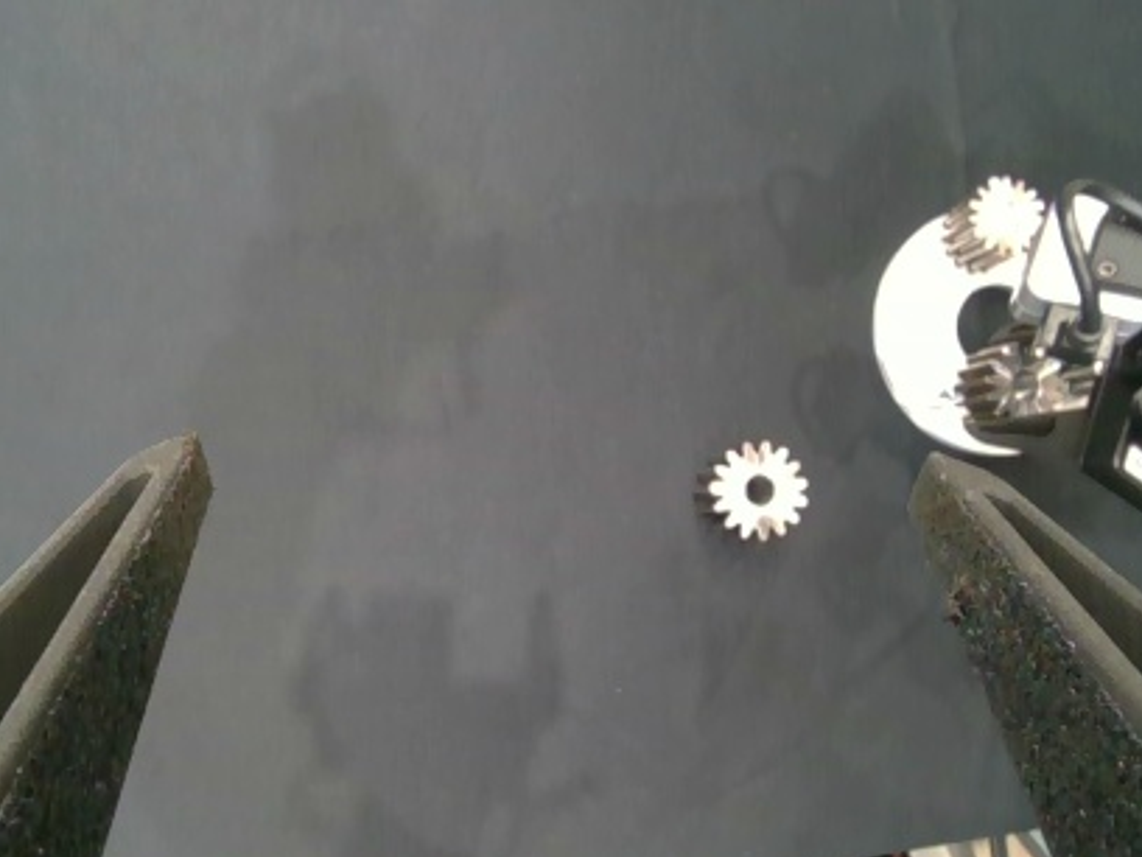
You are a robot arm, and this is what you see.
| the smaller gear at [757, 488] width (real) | 48mm |
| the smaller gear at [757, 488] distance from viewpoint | 469mm |
